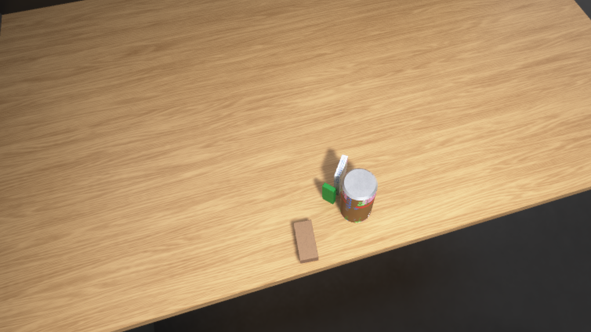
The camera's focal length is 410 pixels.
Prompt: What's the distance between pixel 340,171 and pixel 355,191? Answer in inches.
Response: 3 inches

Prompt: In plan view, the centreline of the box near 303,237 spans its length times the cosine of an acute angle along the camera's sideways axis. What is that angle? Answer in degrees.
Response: 81°

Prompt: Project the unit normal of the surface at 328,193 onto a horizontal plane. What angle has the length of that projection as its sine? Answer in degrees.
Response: 89°

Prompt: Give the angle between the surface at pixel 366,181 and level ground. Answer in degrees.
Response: 0°

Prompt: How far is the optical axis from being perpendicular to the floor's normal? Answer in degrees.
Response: 61°

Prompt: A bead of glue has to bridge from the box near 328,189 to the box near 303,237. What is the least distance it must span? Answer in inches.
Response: 2 inches

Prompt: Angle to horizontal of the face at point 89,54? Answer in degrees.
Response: 0°

